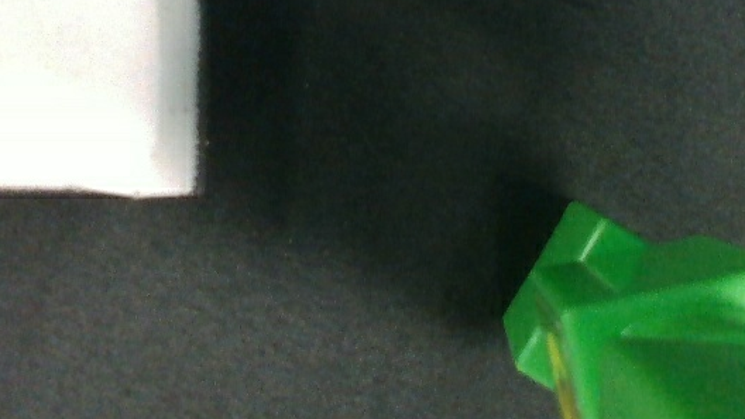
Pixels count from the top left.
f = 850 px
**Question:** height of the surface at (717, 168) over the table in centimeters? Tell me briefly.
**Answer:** Its height is 0.0 centimetres.

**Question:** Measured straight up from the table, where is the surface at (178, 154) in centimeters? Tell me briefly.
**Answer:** It's 1.9 centimetres up.

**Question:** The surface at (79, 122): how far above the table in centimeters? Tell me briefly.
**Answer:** It's 2.9 centimetres up.

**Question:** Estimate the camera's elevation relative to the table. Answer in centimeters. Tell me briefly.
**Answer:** It's 18.8 centimetres up.

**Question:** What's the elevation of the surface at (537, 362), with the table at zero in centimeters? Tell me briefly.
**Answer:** It's 3.9 centimetres up.

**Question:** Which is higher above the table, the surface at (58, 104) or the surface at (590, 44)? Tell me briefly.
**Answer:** The surface at (58, 104) is higher.

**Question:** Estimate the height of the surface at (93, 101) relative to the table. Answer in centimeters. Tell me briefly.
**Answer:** Its height is 2.9 centimetres.

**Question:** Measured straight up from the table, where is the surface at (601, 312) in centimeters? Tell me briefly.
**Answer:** It's 7.1 centimetres up.

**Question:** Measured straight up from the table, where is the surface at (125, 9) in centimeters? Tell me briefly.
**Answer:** It's 3.0 centimetres up.

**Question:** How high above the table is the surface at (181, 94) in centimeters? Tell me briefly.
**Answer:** It's 1.9 centimetres up.

